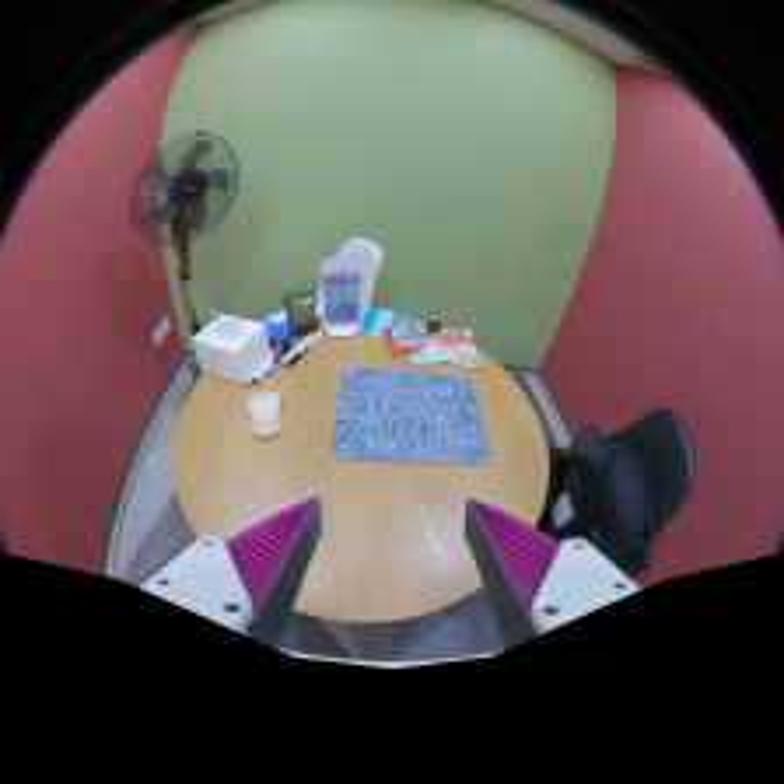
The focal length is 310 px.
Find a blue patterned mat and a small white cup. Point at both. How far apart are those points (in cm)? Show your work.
Blue patterned mat: pixel (418, 421), depth ≈ 60.7 cm
Small white cup: pixel (264, 411), depth ≈ 53.1 cm
Difference across the image ≈ 28.9 cm
Depth difference = 60.7 − 53.1 = 7.6 cm
Distance = √(difference across the image² + depth difference²) = √(28.9² + 7.6²) = 29.9 cm
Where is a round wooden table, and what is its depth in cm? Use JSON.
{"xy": [316, 474], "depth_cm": 49.5}
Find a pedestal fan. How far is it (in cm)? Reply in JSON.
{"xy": [183, 190], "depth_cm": 65.1}
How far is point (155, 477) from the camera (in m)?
1.078
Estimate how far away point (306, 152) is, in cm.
101.5
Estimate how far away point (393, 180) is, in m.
1.160
